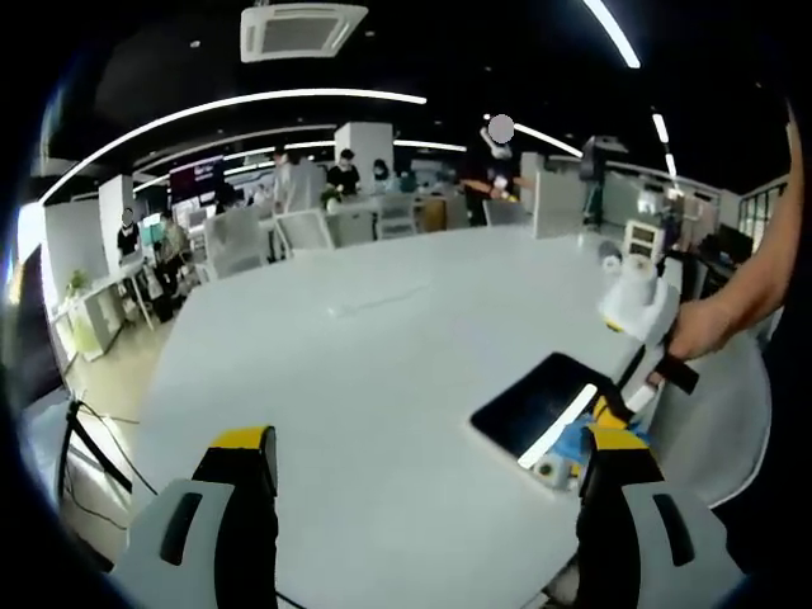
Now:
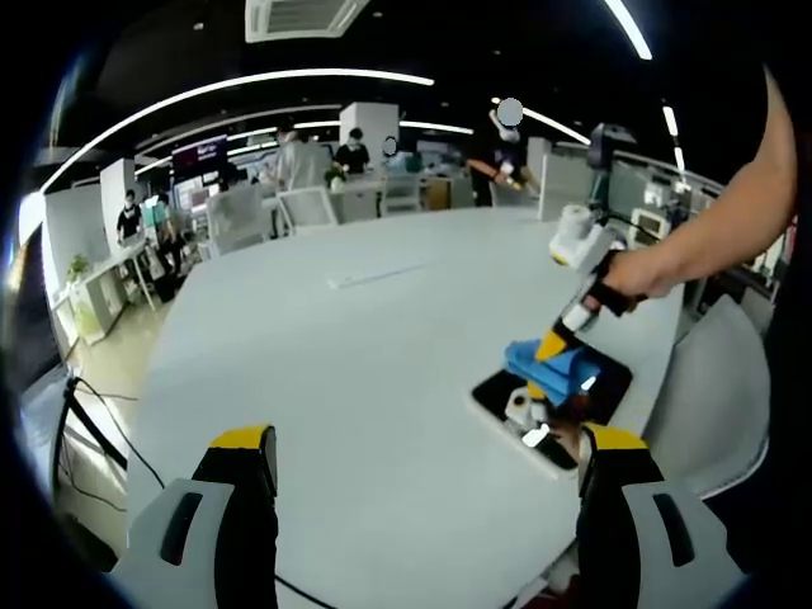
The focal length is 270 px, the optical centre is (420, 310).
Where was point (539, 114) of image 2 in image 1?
[531, 129]
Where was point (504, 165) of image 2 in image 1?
[497, 180]
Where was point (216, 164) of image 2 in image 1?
[213, 184]
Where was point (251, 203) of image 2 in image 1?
[247, 226]
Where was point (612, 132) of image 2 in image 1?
[603, 143]
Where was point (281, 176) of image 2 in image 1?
[277, 198]
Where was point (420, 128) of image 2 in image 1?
[414, 147]
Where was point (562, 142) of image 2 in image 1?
[555, 156]
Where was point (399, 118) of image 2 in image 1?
[393, 137]
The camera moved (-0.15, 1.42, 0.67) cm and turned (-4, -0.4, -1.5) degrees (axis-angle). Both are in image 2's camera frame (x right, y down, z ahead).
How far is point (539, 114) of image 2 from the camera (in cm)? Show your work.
Match in image 1: (531, 129)
Lens distortion: too large to triangulate
Depth: about 406.1 cm
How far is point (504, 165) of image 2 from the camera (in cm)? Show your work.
Match in image 1: (497, 180)
Lens distortion: too large to triangulate
Depth: about 146.4 cm
